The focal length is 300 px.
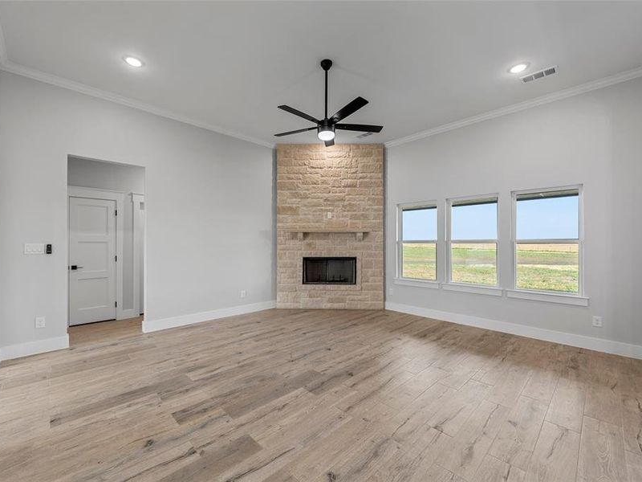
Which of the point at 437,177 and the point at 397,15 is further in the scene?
the point at 437,177

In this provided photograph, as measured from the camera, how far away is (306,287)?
567 centimetres

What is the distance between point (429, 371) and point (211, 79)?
3.99 meters

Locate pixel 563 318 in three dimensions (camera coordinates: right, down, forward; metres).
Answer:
(3.04, 0.97, 3.83)

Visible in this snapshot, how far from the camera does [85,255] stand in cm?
462

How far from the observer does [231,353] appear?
10.9 ft

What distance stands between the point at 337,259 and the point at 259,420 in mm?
3968

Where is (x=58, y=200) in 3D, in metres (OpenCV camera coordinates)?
(-3.12, -0.48, 3.41)

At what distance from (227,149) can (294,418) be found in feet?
14.2

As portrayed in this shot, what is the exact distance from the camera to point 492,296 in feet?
14.5

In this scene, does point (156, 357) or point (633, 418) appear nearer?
point (633, 418)

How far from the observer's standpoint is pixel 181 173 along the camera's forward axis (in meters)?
4.45

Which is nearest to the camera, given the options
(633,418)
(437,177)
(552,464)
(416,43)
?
(552,464)

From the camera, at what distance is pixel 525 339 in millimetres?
3962

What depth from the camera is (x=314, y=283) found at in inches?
226

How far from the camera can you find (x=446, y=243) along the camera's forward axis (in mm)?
5019

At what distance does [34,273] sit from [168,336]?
1639 millimetres

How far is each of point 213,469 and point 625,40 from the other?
15.9 ft

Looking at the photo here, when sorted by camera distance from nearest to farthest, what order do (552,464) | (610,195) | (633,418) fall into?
(552,464)
(633,418)
(610,195)

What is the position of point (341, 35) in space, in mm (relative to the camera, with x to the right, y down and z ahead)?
(185, -1901, 2753)

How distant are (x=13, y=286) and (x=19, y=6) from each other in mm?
2686

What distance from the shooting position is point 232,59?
3.09 meters

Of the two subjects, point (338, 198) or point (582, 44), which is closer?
point (582, 44)
